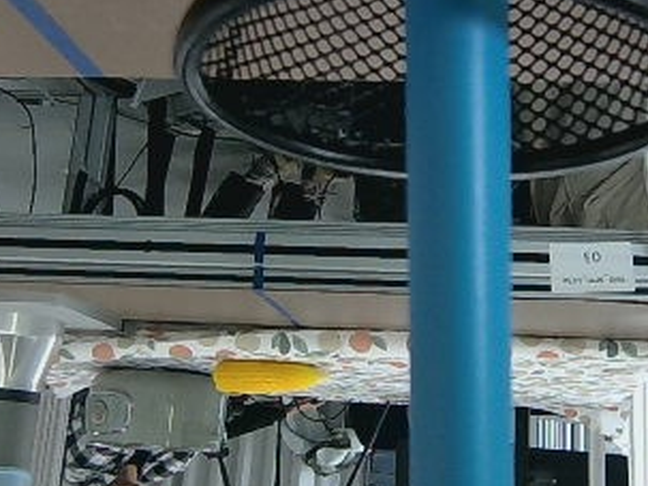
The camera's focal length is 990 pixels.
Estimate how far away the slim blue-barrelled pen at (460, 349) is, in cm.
11.0
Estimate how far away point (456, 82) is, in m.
0.104
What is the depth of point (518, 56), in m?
0.169
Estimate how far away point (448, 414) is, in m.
0.108
